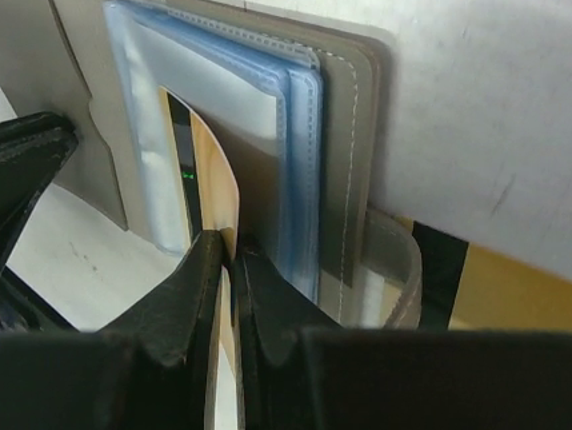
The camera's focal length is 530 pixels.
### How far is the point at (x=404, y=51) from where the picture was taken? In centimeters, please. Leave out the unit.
10

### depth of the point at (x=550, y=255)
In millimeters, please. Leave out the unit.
110

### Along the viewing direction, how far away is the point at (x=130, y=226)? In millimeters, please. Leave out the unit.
213

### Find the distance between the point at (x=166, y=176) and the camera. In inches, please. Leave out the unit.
7

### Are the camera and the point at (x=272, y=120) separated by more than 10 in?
no

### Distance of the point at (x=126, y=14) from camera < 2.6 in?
no

